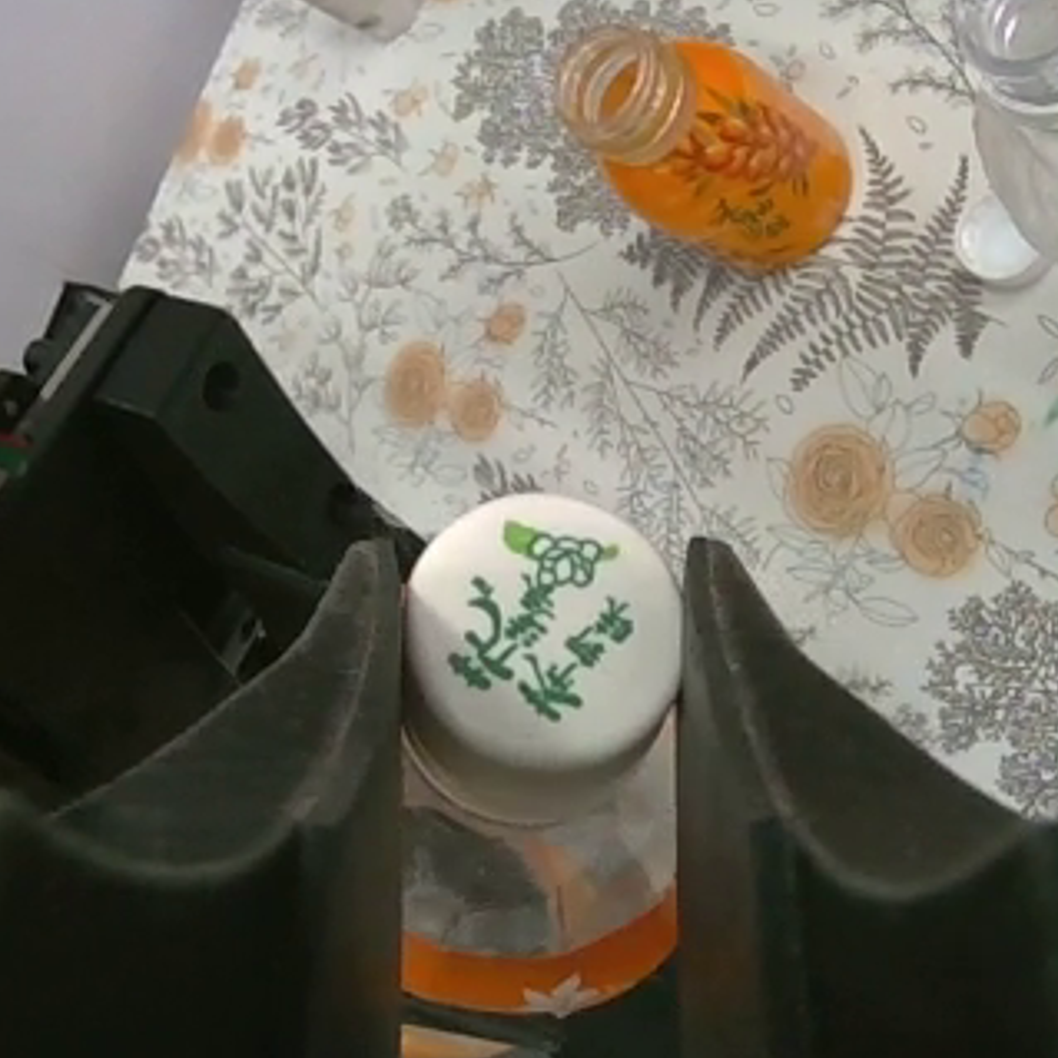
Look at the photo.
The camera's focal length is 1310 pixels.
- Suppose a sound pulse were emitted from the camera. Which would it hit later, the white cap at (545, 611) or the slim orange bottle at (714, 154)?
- the slim orange bottle
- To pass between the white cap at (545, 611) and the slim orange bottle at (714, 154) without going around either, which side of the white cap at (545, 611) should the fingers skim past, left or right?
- right
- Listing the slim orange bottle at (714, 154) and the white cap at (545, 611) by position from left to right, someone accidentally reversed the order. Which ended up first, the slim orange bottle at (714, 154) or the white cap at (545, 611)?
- the slim orange bottle
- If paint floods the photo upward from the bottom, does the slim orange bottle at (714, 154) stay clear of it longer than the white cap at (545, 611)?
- yes
